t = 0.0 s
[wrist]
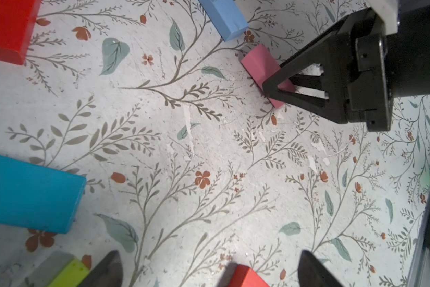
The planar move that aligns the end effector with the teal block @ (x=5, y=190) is 0.103 m left and 0.012 m up.
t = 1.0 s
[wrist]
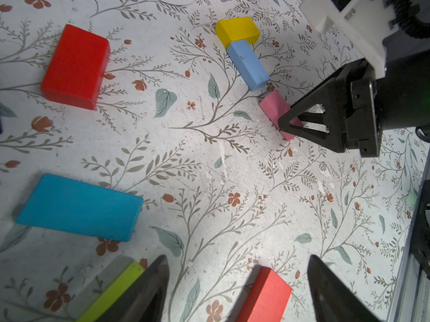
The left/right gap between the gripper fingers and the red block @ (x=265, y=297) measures 0.023 m right.
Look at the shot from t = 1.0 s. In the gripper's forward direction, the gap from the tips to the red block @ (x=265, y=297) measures 0.026 m.
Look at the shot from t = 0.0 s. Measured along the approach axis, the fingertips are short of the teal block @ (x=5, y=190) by 0.029 m.
